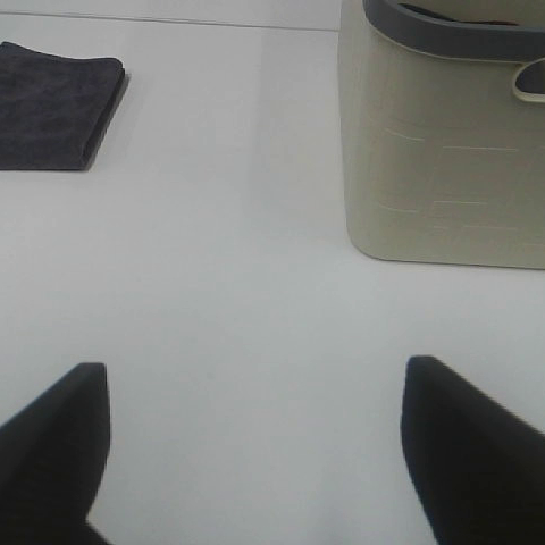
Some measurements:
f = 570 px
**Relative to my fingertips, how far to the side is the beige basket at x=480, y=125? (in cm) Format: JSON Use signs: + is right.**
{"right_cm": 14.5}

**After a 19 cm push forward along its pointing axis, is the end effector still shy of the beige basket? Format: JSON**
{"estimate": true}

